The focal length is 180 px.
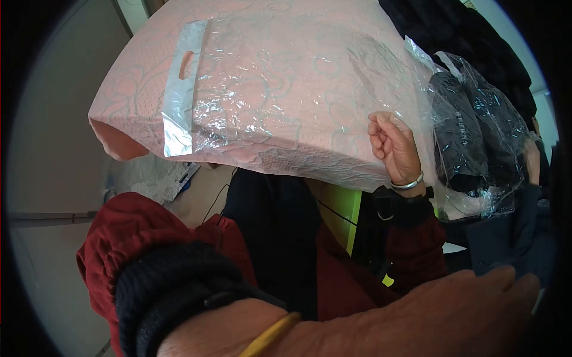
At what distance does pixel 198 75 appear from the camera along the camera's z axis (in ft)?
0.752

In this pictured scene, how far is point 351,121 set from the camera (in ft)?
0.907

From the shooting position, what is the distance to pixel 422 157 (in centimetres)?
31.4

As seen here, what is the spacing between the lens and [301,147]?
0.271 m

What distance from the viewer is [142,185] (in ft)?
2.501

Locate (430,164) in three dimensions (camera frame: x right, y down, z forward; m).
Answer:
(0.329, -0.050, 0.313)

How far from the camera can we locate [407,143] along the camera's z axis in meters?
0.217

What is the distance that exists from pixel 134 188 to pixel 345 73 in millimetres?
1096

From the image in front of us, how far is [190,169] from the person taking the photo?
2.897 feet

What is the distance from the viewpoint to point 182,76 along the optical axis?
0.725 feet

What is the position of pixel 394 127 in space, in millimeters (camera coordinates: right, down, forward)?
(159, -86, 220)

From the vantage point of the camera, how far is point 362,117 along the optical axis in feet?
0.929

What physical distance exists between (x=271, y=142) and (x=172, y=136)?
0.488 ft

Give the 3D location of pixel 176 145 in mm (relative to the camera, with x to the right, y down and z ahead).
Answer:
(-155, -59, 223)

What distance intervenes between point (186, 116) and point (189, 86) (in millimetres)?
51

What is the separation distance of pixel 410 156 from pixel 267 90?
23.4cm
